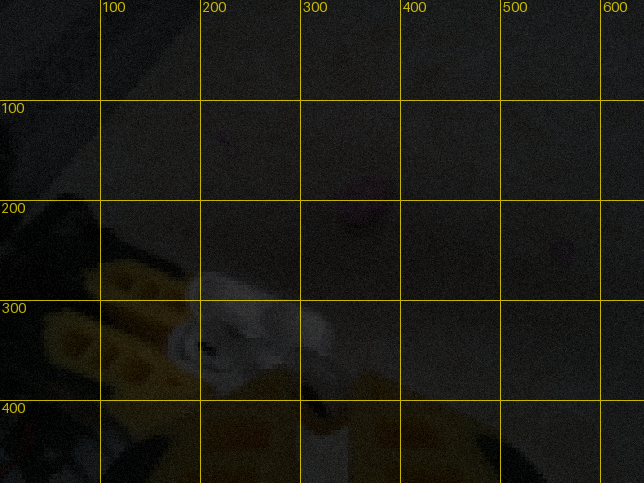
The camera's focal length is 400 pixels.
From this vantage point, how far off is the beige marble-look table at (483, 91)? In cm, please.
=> Somewhere near 45.1 centimeters.
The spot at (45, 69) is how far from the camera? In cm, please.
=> 62.1 centimeters.
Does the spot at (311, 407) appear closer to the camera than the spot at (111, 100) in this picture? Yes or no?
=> Yes
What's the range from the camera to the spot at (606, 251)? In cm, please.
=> The spot at (606, 251) sits about 33.6 centimeters away.
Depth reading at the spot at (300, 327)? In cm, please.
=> 15.1 centimeters from the camera.
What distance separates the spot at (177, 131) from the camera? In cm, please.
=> It's about 58.5 centimeters away.
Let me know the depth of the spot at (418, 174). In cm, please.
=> 42.7 centimeters.
